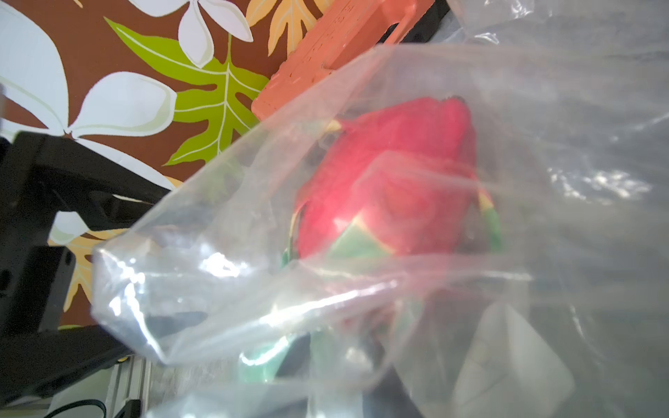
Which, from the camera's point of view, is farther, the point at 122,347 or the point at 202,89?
the point at 202,89

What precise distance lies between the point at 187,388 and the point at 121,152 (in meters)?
0.300

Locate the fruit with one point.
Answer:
(391, 188)

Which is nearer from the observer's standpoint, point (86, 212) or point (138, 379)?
point (86, 212)

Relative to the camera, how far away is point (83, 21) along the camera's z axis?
0.261 m

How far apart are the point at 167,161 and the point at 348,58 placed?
0.304 metres

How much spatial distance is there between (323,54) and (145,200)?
0.236 metres

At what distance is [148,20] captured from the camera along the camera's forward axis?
0.934 feet

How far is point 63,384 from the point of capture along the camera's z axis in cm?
9.3

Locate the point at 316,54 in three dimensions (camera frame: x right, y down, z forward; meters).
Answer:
(-0.021, -0.181, 0.295)

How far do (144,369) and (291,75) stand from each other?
1.322ft

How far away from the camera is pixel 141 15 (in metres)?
0.280

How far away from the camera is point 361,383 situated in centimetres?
11.2

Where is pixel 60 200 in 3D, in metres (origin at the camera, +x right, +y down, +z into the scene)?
(-0.151, -0.004, 0.129)

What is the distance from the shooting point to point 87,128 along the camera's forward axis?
11.83 inches

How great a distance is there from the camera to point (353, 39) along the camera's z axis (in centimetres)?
25.3

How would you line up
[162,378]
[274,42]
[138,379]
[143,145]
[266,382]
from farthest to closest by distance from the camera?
[274,42]
[143,145]
[138,379]
[162,378]
[266,382]

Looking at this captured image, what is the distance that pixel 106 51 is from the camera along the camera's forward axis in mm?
279
